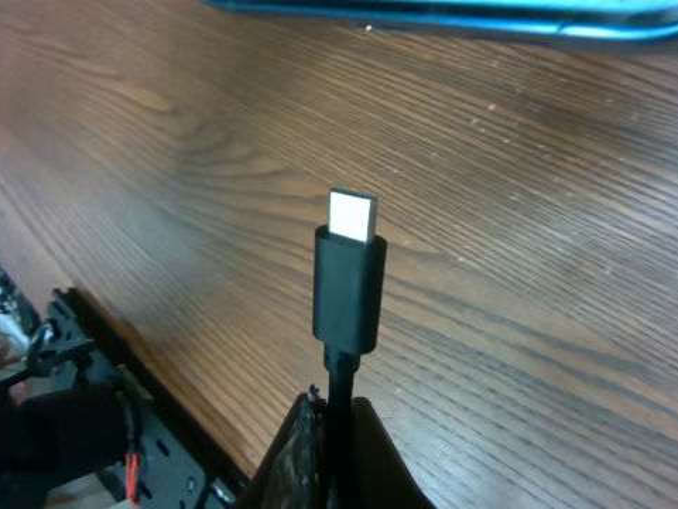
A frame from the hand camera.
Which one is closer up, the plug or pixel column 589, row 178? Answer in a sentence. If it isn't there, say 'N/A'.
That would be the plug.
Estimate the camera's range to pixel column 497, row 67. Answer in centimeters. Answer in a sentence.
Pixel column 497, row 67 sits about 23.4 cm away.
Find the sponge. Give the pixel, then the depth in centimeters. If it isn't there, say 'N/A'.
N/A
